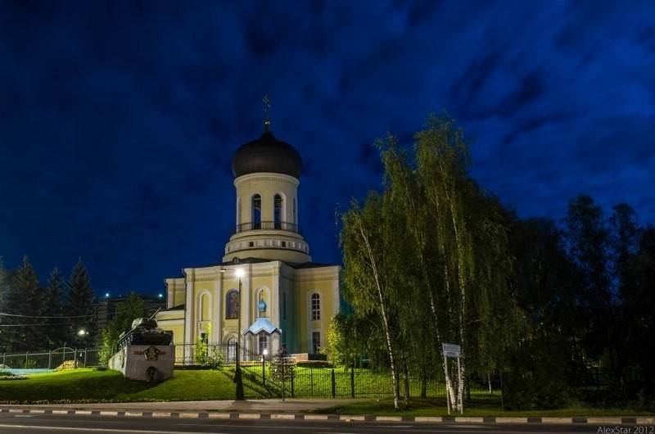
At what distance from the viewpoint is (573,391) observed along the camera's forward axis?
21.6 meters

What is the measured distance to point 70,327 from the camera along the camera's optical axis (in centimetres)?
6425

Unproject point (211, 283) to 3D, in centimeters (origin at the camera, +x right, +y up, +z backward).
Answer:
(-806, -464, -4397)

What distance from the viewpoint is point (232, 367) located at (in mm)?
31562

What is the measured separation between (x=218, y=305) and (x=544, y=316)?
75.4 ft

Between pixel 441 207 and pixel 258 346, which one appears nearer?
pixel 441 207

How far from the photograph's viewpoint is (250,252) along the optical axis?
151 feet

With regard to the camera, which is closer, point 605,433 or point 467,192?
point 605,433

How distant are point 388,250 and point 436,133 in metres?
3.71

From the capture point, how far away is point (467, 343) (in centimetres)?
1753

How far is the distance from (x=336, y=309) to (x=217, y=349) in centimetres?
884

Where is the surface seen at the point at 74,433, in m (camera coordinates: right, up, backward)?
(-4.72, -4.03, -11.77)

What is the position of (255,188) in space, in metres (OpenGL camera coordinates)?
(-5.36, 2.11, -47.31)

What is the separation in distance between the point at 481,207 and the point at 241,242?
1196 inches

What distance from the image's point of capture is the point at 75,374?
27.5 m

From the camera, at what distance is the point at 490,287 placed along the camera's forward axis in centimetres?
1714

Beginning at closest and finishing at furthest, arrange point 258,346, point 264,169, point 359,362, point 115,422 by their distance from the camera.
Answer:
point 115,422
point 359,362
point 258,346
point 264,169

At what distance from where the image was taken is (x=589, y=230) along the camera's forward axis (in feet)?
98.4

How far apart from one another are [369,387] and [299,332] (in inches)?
789

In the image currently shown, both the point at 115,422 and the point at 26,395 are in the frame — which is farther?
the point at 26,395

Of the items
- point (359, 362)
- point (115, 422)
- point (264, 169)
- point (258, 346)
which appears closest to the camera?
point (115, 422)

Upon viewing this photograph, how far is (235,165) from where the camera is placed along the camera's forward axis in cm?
4847

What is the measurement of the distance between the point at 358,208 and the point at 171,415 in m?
8.10
